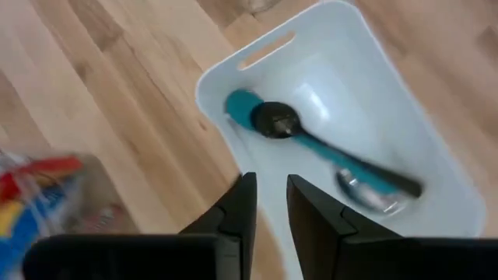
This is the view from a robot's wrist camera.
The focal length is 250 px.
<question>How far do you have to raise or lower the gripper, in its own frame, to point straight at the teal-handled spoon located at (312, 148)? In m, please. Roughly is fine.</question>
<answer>The gripper should go 0.04 m down.</answer>
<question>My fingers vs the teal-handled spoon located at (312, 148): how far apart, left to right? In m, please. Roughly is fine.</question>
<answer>Around 0.05 m to the right.</answer>
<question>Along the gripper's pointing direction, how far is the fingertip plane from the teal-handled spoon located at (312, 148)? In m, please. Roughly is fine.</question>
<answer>0.13 m.</answer>
